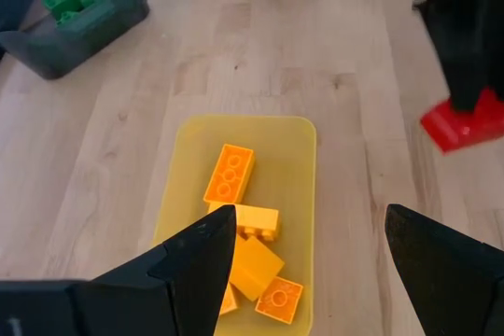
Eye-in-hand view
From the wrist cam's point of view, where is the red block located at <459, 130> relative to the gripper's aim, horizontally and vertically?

102 millimeters to the right, 15 millimeters up

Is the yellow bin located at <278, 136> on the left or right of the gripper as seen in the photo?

left

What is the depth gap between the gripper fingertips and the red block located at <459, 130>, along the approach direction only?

about 92 millimeters

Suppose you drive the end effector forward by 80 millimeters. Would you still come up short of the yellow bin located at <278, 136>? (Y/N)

Y

